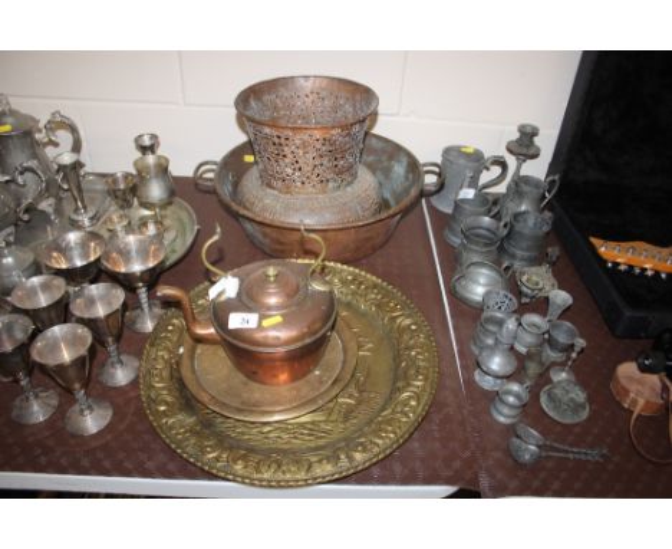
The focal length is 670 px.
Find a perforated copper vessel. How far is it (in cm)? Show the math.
Position in the image: (306, 131)
Endpoints: (247, 128), (364, 134)
Apparent size = √((364 - 247)² + (134 - 128)²) = 117 px
Actual size ≈ 22.0 cm
Depth = focal length × actual size / apparent size = 670 × 22.0 / 117 = 126.0 cm
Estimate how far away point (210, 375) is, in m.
1.075
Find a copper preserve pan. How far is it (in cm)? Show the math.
Position in the image: (335, 236)
Endpoints: (203, 190), (438, 187)
Apparent size = √((438 - 203)² + (190 - 187)²) = 235 px
Actual size ≈ 45.7 cm
Depth = focal length × actual size / apparent size = 670 × 45.7 / 235 = 130.3 cm
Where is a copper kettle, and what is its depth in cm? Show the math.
Position in the image: (264, 316)
Endpoints: (157, 293), (332, 329)
Apparent size = √((332 - 157)² + (329 - 293)²) = 179 px
Actual size ≈ 27.0 cm
Depth = focal length × actual size / apparent size = 670 × 27.0 / 179 = 101.1 cm
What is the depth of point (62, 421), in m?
1.052
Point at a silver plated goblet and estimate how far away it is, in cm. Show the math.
Position in the image: (72, 374)
Endpoints: (53, 326), (95, 431)
Apparent size = √((95 - 53)² + (431 - 326)²) = 113 px
Actual size ≈ 16.9 cm
Depth = focal length × actual size / apparent size = 670 × 16.9 / 113 = 100.2 cm
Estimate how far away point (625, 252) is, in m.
1.425
